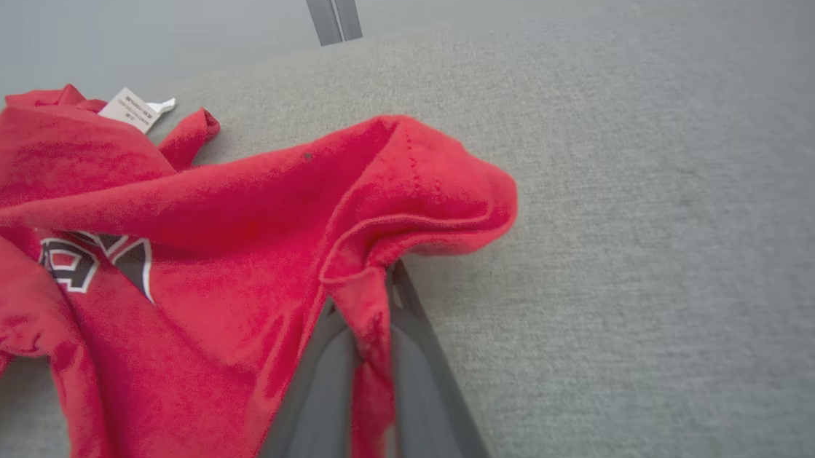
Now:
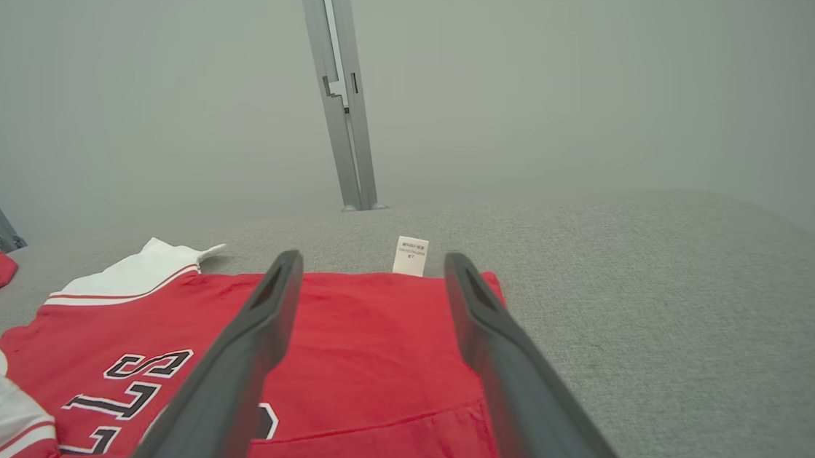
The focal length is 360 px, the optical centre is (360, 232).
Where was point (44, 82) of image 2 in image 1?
out of view
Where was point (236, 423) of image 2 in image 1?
on the gripper
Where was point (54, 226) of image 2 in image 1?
hidden
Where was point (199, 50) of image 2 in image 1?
out of view
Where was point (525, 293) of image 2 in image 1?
[569, 108]
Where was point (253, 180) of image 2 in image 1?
[207, 35]
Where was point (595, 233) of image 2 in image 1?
[670, 19]
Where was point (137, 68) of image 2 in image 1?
out of view
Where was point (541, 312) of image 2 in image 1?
[596, 130]
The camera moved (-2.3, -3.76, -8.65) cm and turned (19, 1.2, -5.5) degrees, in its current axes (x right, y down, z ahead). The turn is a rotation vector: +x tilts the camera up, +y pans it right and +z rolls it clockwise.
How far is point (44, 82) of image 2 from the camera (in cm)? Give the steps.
Same point in image 1: out of view, so can't triangulate
Depth by eye ≈ 74.3 cm
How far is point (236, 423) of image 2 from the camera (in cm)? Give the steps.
Same point in image 1: it moves with the camera, so can't triangulate
Depth by eye ≈ 6.3 cm
